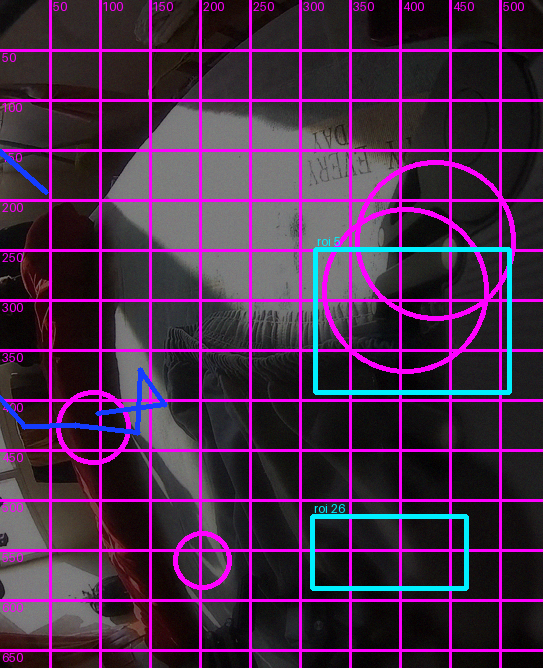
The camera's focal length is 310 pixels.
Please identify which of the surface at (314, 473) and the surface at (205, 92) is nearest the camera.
The surface at (314, 473)
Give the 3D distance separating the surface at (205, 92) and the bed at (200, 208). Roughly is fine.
7 inches
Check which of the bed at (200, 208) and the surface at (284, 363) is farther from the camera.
The bed at (200, 208)
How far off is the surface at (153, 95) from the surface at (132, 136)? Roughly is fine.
20 inches
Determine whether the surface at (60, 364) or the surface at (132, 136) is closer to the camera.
The surface at (60, 364)
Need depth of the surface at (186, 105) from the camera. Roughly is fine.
12 inches
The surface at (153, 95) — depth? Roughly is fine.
44 inches
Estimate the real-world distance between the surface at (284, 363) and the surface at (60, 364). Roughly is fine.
28 inches
